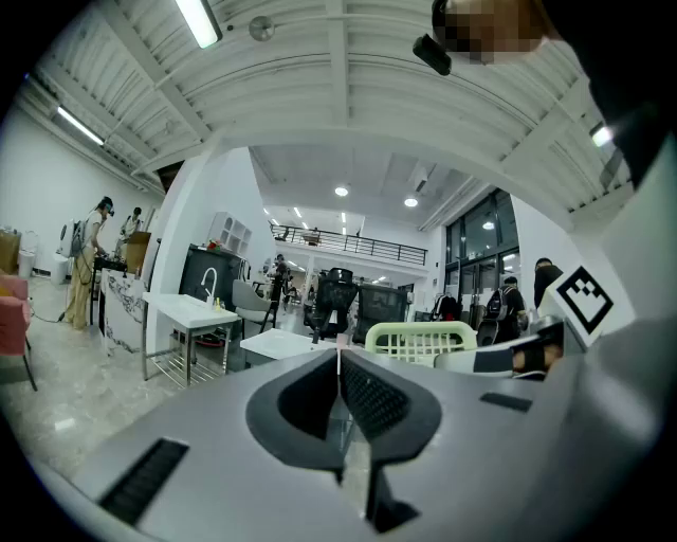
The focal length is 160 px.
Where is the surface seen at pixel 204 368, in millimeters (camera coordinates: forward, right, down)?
(1032, -1169, 861)

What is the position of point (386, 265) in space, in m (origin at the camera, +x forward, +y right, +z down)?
(6.859, 2.172, -0.274)

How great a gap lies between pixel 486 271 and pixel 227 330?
229.73 inches

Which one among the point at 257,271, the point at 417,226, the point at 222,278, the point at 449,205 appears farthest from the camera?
the point at 417,226

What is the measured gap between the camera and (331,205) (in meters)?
7.26

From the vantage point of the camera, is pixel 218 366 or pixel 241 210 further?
pixel 241 210

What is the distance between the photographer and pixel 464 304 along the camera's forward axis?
4370mm

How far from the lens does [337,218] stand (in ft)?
25.85

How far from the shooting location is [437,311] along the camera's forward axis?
484.4 cm

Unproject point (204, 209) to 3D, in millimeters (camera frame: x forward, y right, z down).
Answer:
(2244, -2353, -1107)

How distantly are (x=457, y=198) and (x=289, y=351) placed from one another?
6565mm

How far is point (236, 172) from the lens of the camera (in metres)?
2.75

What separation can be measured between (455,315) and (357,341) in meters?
4.92

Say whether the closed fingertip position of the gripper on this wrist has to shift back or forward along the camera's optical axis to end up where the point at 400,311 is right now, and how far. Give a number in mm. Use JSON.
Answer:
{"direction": "forward", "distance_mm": 1279}

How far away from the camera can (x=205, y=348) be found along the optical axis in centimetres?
126.6

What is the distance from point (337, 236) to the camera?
760.0 centimetres

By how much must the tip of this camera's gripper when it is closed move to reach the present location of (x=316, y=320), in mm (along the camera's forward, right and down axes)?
(1763, -257, 538)

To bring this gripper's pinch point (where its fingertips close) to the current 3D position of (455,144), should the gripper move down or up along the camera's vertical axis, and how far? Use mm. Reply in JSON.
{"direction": "up", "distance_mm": 1365}

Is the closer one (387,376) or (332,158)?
(387,376)

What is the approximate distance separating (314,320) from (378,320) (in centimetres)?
77.1

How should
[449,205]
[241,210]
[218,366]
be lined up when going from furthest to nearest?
[449,205] → [241,210] → [218,366]

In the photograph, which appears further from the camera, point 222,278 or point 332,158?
point 332,158

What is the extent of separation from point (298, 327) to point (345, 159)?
5942 millimetres

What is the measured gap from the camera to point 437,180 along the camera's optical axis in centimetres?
468.9

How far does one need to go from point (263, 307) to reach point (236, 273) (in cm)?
59.2

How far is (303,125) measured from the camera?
1.28 meters

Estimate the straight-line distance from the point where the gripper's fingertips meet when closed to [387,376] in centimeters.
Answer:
4.6
